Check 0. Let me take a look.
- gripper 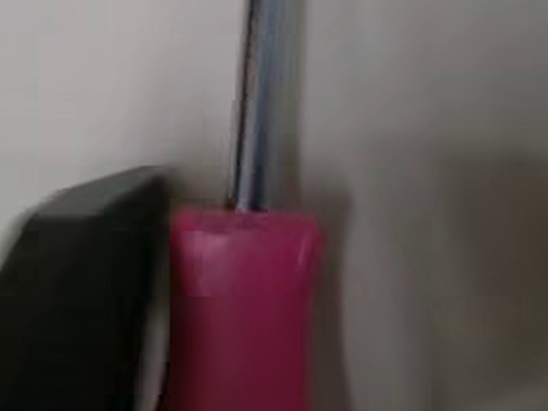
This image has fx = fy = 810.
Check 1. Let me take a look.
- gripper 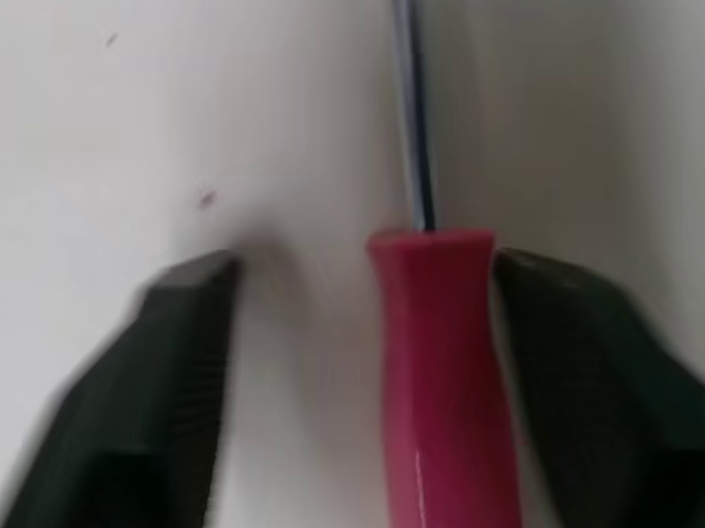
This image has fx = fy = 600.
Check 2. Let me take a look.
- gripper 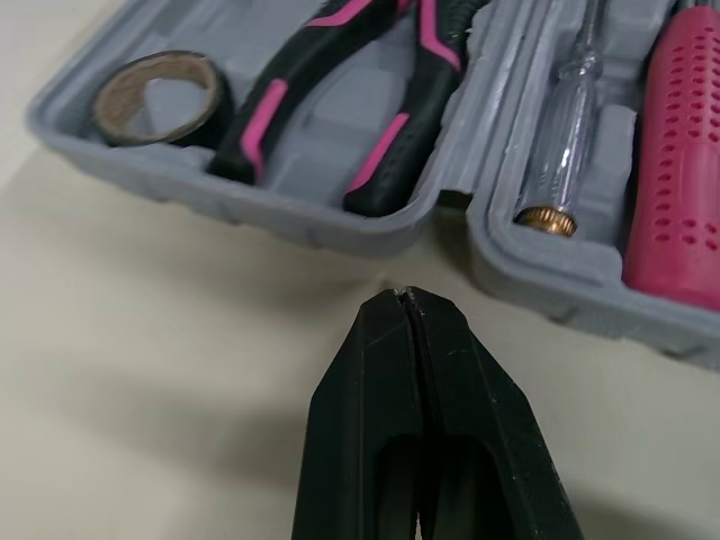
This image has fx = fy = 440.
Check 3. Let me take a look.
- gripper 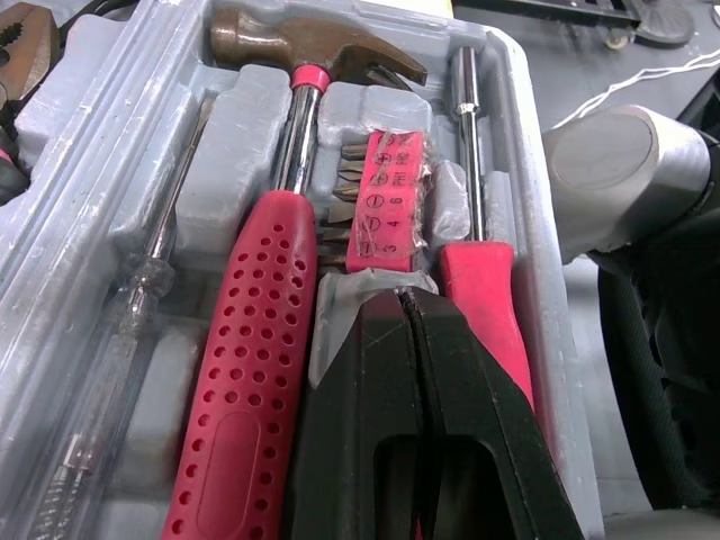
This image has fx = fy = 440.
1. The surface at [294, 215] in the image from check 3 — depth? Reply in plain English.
109 millimeters, roughly.
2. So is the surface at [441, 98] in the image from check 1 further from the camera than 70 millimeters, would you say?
Yes.
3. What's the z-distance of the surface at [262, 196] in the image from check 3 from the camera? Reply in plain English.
Approximately 113 millimeters.
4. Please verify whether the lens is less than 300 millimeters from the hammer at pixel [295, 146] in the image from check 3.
Yes.
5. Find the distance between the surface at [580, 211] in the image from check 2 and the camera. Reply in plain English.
Its depth is about 108 millimeters.
